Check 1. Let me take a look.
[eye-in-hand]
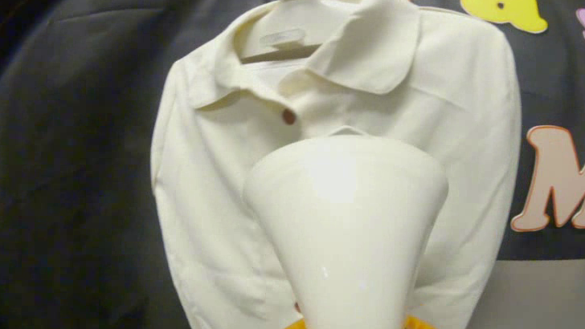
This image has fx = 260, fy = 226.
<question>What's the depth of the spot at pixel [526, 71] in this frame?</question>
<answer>368 mm.</answer>
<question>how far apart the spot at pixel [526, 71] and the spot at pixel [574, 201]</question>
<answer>390 mm.</answer>
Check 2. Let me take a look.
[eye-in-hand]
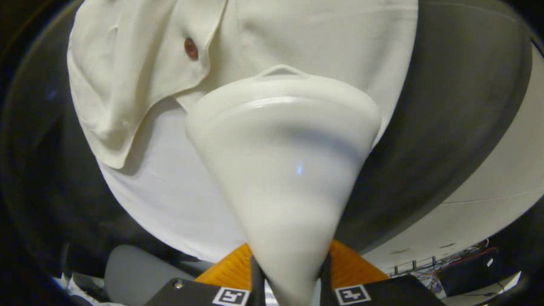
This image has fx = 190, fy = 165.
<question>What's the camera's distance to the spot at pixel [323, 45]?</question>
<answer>104 mm.</answer>
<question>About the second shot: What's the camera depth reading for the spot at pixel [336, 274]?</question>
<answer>77 mm.</answer>
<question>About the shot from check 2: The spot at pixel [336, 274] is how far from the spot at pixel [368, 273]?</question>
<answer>17 mm.</answer>
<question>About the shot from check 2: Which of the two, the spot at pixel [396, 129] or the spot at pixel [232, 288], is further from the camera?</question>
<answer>The spot at pixel [396, 129].</answer>
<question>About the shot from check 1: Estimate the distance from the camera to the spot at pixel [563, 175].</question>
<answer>346 mm.</answer>
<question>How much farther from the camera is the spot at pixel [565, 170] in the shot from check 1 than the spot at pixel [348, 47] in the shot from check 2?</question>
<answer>243 mm.</answer>
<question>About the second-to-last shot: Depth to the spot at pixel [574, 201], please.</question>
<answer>328 mm.</answer>
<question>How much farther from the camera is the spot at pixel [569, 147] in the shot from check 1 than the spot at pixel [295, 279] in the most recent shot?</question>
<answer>247 mm.</answer>
